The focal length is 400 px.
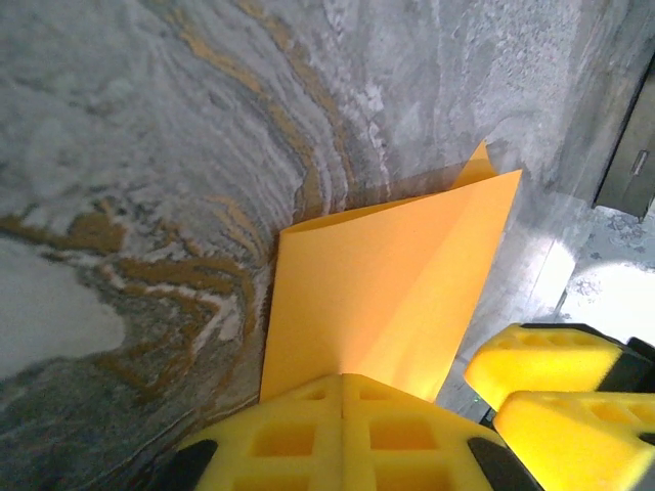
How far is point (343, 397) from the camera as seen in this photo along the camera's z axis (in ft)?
0.253

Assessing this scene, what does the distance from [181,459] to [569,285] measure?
0.713 metres

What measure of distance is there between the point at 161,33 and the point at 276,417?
0.199ft

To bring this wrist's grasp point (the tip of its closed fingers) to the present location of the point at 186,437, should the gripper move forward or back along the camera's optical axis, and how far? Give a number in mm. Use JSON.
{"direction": "back", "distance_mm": 29}

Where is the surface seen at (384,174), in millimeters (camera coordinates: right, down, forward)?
(10, -14, 78)

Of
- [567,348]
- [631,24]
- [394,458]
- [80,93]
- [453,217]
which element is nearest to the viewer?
[80,93]

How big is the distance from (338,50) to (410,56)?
0.019 metres

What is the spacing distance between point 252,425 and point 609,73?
0.787 ft

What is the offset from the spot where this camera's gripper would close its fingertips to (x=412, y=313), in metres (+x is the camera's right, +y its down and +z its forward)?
(0.021, -0.017, 0.018)

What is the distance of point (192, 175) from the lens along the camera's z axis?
0.046 metres

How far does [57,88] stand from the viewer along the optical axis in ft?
0.109

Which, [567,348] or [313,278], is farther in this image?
[567,348]

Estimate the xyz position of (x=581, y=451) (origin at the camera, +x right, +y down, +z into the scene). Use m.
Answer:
(0.074, 0.061, 0.117)

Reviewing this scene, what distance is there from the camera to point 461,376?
22.6 cm

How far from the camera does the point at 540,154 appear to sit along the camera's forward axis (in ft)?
0.536

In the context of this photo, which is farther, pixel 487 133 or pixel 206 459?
pixel 487 133

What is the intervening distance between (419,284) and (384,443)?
44 mm

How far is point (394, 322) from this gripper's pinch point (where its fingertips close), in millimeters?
23

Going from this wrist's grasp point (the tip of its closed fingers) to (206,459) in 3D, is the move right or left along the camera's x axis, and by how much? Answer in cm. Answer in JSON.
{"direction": "left", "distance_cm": 2.0}

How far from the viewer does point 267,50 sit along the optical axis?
0.047 m

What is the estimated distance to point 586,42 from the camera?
150 millimetres

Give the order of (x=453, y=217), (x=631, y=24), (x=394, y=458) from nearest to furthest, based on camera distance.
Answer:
1. (x=394, y=458)
2. (x=453, y=217)
3. (x=631, y=24)

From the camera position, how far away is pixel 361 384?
83 mm

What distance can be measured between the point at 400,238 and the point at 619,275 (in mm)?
654

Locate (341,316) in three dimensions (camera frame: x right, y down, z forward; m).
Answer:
(0.002, 0.014, 0.082)

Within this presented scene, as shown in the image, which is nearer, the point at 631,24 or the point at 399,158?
the point at 399,158

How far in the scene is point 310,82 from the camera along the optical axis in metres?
0.054
